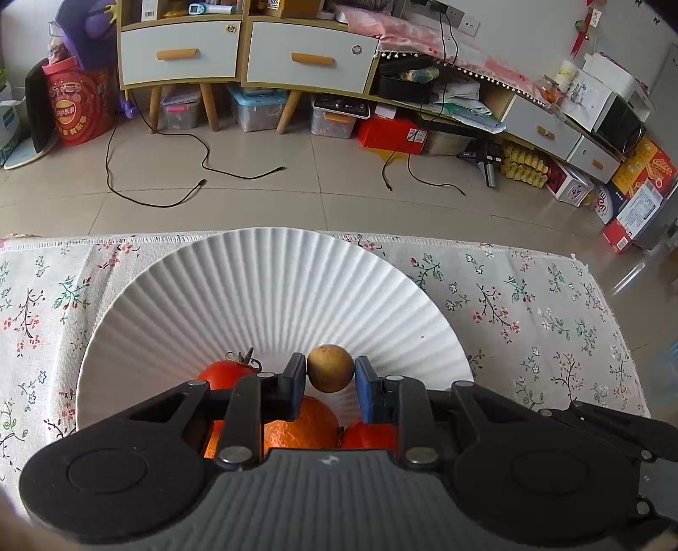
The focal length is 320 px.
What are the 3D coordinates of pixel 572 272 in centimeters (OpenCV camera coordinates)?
(31.4, -2.3, 32.0)

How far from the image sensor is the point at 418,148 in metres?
1.019

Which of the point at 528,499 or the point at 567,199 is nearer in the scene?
the point at 528,499

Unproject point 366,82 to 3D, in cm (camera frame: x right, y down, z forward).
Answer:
(11.1, -62.5, 79.8)

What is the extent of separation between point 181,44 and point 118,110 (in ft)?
1.372

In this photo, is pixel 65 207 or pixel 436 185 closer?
pixel 65 207

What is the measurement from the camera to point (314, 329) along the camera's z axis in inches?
7.45

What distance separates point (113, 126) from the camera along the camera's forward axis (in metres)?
0.831

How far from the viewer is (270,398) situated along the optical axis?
101mm

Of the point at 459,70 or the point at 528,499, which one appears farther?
the point at 459,70

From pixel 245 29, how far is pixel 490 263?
0.835 metres

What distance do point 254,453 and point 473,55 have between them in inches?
45.86

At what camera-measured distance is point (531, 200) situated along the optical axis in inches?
44.18

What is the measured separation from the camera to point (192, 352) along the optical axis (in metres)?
0.163

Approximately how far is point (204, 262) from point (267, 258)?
38 mm

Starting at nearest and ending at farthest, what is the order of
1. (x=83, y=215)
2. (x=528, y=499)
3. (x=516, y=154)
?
1. (x=528, y=499)
2. (x=83, y=215)
3. (x=516, y=154)

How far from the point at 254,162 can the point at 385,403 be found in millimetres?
868

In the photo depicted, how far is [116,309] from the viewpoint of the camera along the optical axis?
14.2 cm

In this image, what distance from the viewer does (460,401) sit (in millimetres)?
84

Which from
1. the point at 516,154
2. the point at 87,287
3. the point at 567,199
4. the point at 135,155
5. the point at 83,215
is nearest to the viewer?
the point at 87,287

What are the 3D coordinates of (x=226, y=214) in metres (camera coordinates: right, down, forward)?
(-0.241, -0.179, 0.701)

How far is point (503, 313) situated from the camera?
25.6cm

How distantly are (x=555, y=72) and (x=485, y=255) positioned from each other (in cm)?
143.3
